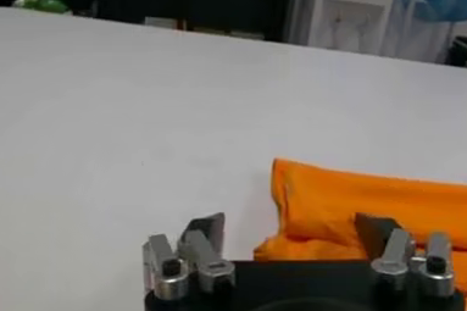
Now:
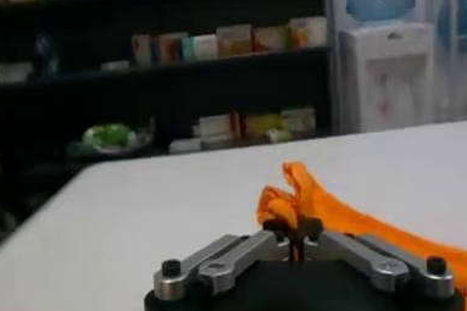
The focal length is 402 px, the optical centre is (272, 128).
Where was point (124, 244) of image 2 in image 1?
[7, 72]
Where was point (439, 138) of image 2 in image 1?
[358, 64]
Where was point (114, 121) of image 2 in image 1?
out of view
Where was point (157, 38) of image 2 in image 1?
out of view
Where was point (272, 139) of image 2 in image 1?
hidden
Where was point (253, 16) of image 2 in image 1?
out of view
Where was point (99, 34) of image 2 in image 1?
out of view
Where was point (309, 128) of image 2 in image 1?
hidden
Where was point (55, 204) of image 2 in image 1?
out of view
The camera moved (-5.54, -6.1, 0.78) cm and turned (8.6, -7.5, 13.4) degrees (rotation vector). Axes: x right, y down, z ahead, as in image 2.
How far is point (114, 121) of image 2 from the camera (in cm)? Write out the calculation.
In image 1: out of view, so can't triangulate
Estimated depth: about 189.8 cm
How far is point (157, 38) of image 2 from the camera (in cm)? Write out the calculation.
In image 1: out of view, so can't triangulate
Estimated depth: about 177.6 cm
